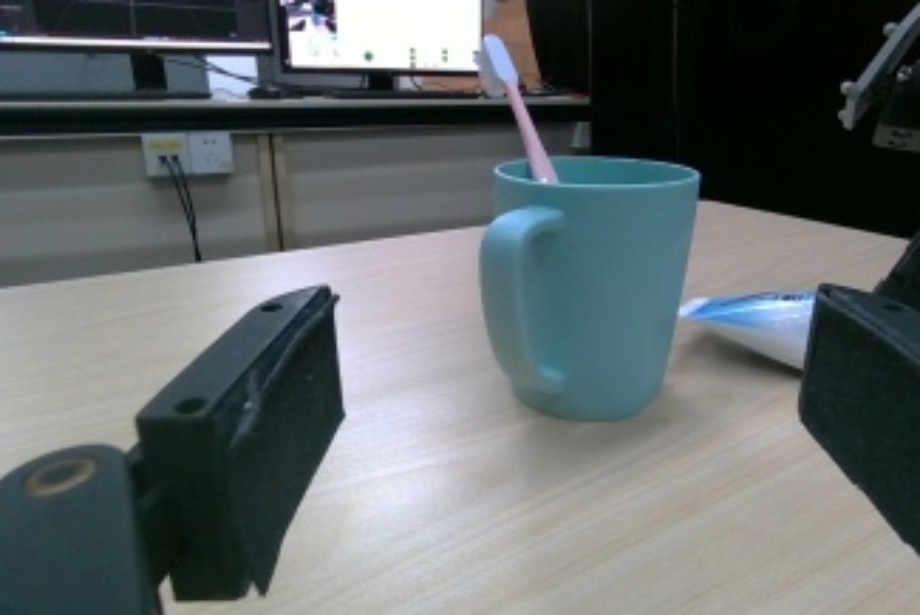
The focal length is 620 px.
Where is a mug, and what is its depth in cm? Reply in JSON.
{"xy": [595, 287], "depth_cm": 23.3}
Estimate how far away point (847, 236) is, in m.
0.575
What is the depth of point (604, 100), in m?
1.447
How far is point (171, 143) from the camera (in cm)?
125.6
